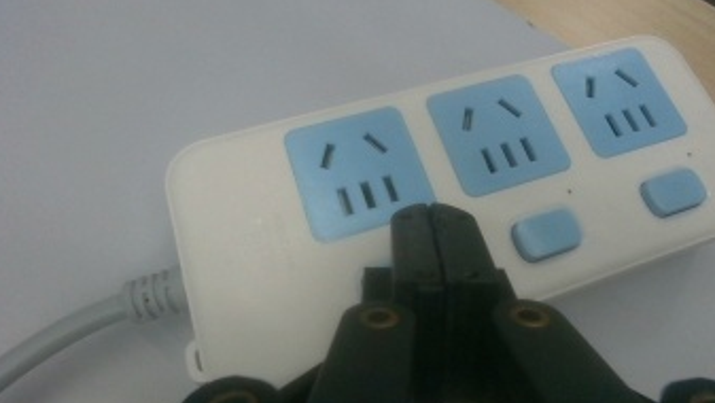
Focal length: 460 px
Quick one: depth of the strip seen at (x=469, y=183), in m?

0.126 m.

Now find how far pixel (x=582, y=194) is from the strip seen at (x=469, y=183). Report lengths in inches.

1.3 in.

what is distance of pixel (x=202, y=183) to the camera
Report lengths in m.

0.125 m.

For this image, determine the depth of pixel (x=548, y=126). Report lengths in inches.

5.3 in.

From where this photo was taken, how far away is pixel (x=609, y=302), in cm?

14.5 cm.

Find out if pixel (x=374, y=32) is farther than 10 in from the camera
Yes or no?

No.

